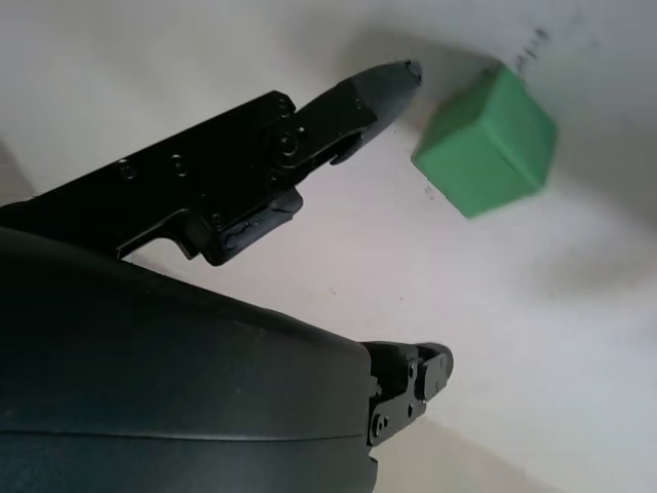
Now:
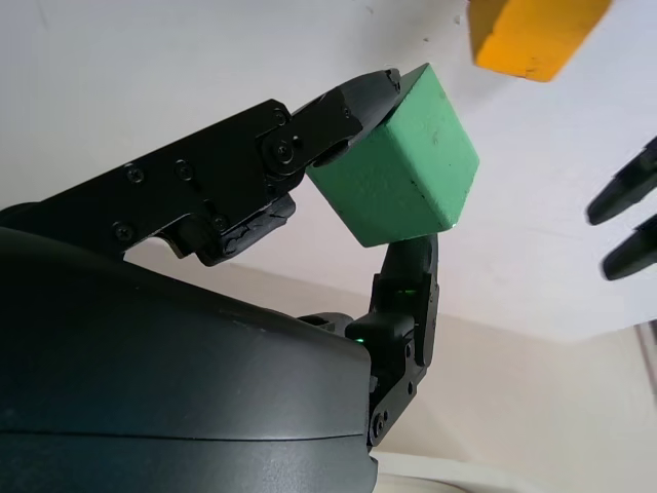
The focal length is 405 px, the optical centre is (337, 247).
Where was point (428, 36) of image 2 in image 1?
[631, 282]
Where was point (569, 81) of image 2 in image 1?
out of view
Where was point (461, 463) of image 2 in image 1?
out of view
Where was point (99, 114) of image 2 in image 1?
[270, 248]
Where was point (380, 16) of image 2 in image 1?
[575, 255]
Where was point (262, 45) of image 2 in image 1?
[437, 245]
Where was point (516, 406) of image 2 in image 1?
out of view
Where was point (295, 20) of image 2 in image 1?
[478, 235]
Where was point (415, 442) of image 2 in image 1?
out of view
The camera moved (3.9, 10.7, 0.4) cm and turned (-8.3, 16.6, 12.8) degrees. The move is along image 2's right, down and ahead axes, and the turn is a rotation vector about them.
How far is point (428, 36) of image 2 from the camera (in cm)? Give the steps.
Same point in image 1: (631, 282)
Lens distortion: small
Corrected for the turn = (631, 282) rotated by (8.3, -16.6, -12.8) degrees = (476, 177)
Shift in y = 177 - 36 = 141 px
Pixels from centre = 177 - 247 = -70 px
Depth = (focal length * move down - pixels from centre * move ahead) / shift = (405 * 10.7 - (-70) * 0.4) / 141 = (4333.5 - (-28)) / 141 = 4361.5 / 141 = 30.9 cm
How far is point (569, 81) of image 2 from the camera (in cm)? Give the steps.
Same point in image 1: out of view, so can't triangulate
Depth: about 32.4 cm
